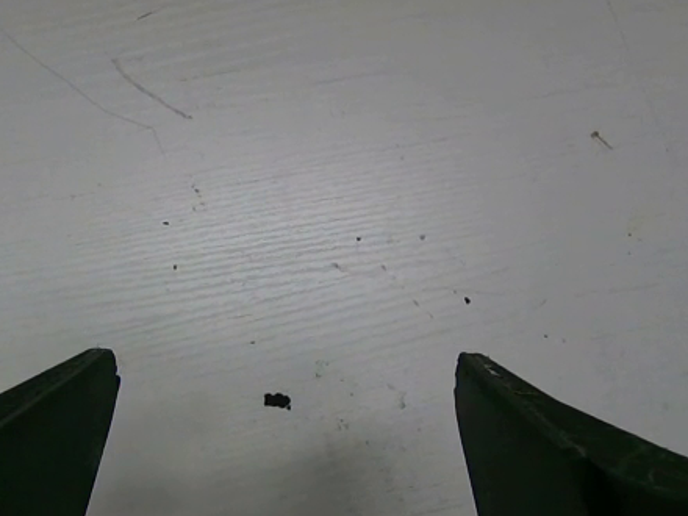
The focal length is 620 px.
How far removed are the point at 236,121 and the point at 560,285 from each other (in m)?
0.15

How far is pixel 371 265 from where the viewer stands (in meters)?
0.25

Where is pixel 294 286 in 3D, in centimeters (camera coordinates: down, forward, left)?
(1.2, 24.3, 2.0)

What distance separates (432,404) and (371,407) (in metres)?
0.02

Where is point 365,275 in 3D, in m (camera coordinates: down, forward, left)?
(0.007, 0.247, -0.008)

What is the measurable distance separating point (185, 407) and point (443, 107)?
0.16 m

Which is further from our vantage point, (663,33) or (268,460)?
(663,33)

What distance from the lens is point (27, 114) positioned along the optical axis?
24.1 centimetres

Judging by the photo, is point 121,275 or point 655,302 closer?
point 121,275

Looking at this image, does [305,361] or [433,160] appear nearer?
[305,361]

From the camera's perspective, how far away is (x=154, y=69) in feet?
0.82

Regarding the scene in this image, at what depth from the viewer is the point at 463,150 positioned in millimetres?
262

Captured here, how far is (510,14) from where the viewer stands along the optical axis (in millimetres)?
276

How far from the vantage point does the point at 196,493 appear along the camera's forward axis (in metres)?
0.22

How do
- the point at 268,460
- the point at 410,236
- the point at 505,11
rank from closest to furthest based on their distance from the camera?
the point at 268,460 → the point at 410,236 → the point at 505,11

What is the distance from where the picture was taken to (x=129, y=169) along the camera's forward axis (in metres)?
0.24

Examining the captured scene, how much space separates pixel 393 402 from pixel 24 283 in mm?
151

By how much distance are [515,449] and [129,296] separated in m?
0.17

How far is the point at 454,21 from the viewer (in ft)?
0.89

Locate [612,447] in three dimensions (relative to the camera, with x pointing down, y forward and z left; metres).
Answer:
(0.027, 0.089, -0.038)

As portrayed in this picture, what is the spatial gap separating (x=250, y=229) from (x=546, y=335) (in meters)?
0.13

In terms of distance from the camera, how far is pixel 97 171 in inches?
9.47

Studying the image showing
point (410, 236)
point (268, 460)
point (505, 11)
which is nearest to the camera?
point (268, 460)
